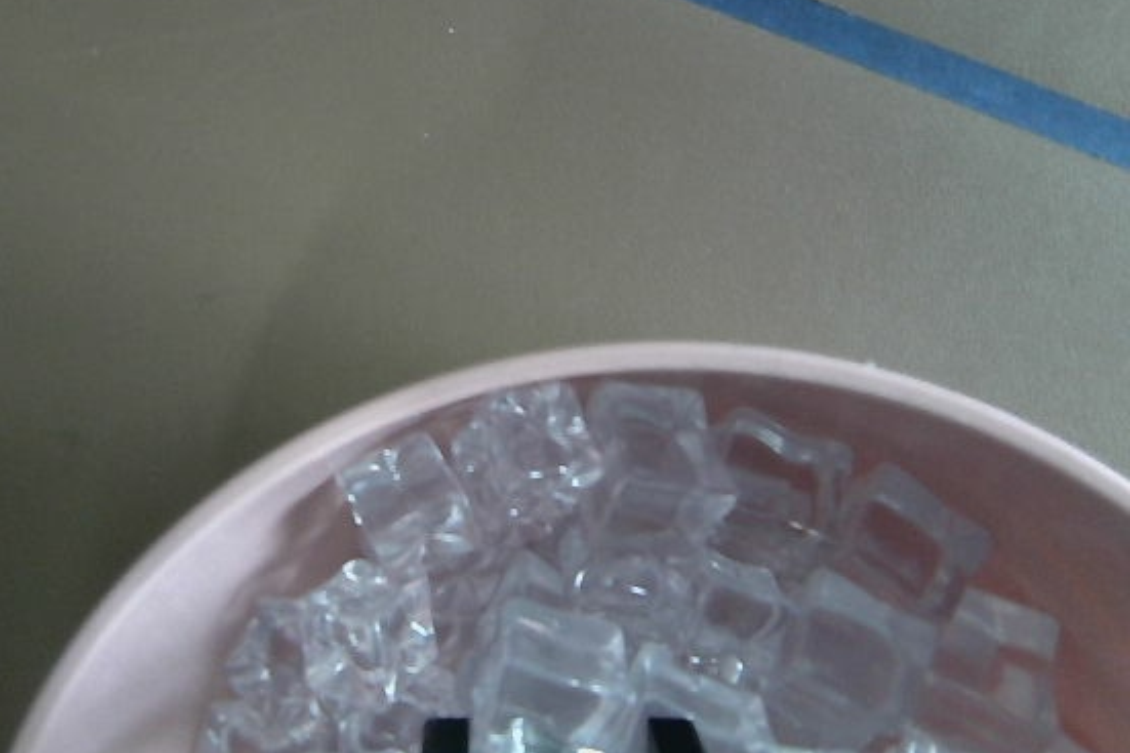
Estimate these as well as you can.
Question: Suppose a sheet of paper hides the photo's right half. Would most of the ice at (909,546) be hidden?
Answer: yes

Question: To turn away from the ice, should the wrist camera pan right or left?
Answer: left

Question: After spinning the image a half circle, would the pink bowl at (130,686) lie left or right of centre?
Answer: right

